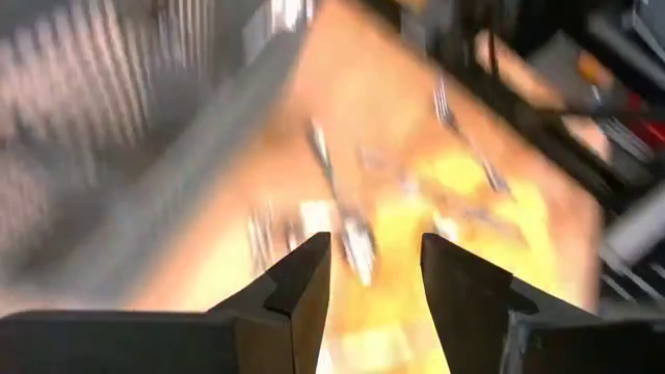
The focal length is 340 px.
How far off is point x=117, y=292 from whoever took this picture? Give it in centimeters. Number only.
26.6
how far between point x=117, y=292 and point x=562, y=239
Give it in centimeters. Number only.
53.8
Now find how far point x=210, y=204 is from point x=346, y=218. Give it in centimeters. Number only.
13.9
Depth of point x=346, y=218 from the viewer? Give it in centimeters. Number only.
36.4
